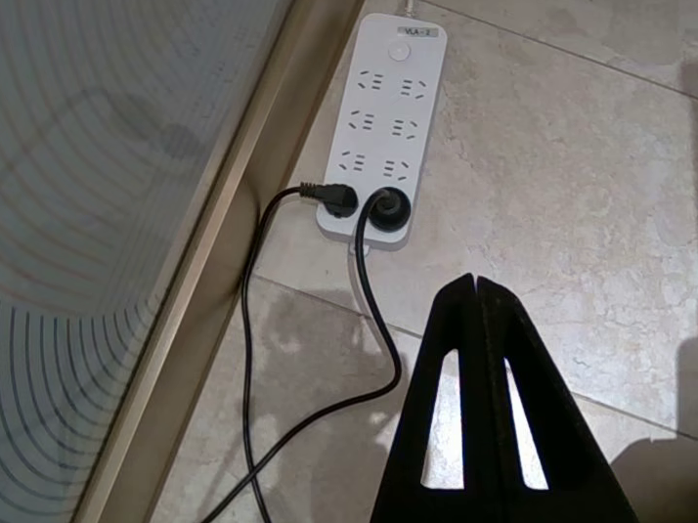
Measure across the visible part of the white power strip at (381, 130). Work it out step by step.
Physical span ≈ 8.7 cm
Edge pixels: (338, 121), (426, 141)
Apparent span = √((426 − 338)² + (141 − 121)²) = 90 px
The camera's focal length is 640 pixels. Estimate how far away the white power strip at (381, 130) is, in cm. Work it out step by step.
Distance from the camera = focal length × physical span ÷ apparent span = 640 × 8.7 ÷ 90 = 61.9 cm
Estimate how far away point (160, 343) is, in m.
0.480
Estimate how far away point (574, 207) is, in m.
0.630
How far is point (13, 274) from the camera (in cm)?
32.6
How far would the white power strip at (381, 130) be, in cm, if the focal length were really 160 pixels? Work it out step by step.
Distance from the camera = focal length × physical span ÷ apparent span = 160 × 8.7 ÷ 90 = 15.5 cm
